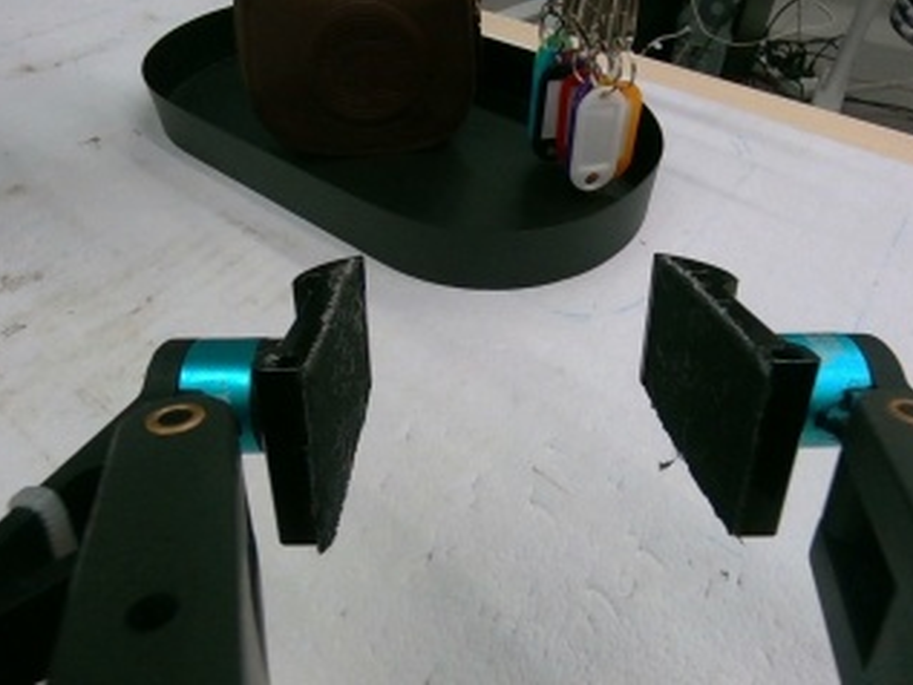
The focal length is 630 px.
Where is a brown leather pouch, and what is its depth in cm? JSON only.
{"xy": [358, 59], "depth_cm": 28.4}
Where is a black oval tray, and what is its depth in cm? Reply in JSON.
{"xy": [459, 188], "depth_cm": 30.4}
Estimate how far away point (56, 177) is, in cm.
31.6
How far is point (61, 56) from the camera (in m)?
0.42
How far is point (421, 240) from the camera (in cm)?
24.4
